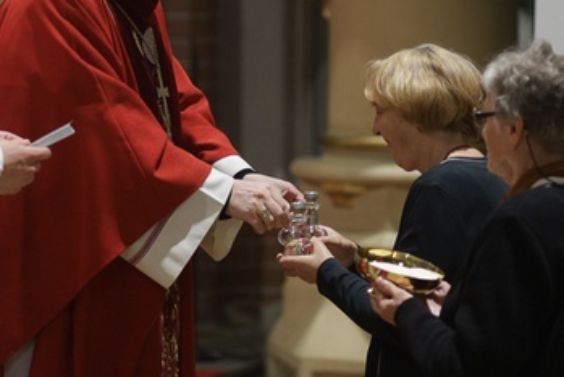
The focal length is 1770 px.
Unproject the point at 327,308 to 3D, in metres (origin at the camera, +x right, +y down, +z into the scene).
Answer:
(0.15, 0.41, 6.07)

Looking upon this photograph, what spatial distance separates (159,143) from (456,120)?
22.0 inches

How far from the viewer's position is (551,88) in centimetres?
278

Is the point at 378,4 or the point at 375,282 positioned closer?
the point at 375,282

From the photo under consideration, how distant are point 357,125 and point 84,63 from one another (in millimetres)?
2828

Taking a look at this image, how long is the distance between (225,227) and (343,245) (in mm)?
277

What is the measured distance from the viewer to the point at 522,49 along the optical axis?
293cm

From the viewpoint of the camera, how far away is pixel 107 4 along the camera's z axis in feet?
11.1

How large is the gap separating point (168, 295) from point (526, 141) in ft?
3.34

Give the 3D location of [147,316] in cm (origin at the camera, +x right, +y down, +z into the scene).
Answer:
(-25, 24, 336)

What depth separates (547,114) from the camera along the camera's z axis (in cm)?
279

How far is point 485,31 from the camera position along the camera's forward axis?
596cm

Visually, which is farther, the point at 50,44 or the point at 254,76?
the point at 254,76

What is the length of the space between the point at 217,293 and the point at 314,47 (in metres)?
1.16

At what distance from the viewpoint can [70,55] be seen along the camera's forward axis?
3.26m

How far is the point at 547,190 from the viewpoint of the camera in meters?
2.74

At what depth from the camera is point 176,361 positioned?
3.57 m

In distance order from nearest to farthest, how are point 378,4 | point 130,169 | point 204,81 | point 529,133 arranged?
point 529,133 → point 130,169 → point 378,4 → point 204,81

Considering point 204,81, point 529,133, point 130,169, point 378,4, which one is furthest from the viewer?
point 204,81

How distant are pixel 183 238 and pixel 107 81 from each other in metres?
0.33

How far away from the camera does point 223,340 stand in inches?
290

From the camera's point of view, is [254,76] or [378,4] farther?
[254,76]

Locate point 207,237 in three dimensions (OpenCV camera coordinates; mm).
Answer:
(-147, 96, 3509)
